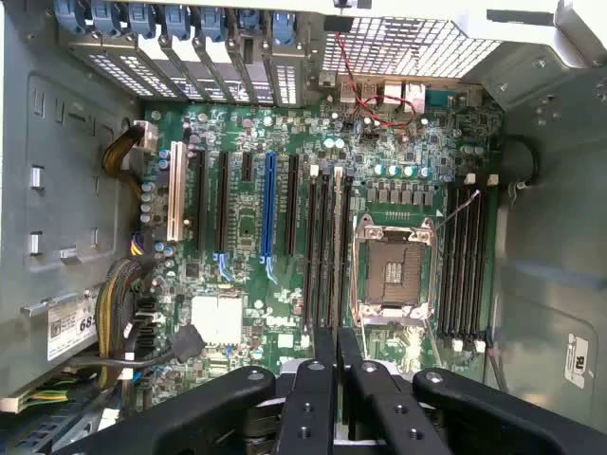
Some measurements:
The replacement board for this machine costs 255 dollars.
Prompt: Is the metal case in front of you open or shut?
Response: Open

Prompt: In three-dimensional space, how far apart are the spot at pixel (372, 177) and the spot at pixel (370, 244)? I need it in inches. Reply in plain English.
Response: The spot at pixel (370, 244) lies at a distance from the spot at pixel (372, 177) of about 2 inches.

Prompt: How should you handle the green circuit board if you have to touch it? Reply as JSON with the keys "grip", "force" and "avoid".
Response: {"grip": "edges only", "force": "gentle", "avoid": ["socket contacts", "small components", "static discharge"]}

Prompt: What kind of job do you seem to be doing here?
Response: Working on computer hardware

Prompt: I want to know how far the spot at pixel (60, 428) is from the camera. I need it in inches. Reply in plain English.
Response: Judging by eye, the spot at pixel (60, 428) is 10 inches from the camera.

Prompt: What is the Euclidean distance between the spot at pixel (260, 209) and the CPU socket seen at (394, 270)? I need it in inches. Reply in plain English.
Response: The straight-line distance between the spot at pixel (260, 209) and the CPU socket seen at (394, 270) is 5 inches.

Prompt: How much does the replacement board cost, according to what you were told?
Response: The replacement board costs 255 dollars.

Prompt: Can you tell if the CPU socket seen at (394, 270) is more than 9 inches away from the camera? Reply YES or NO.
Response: YES

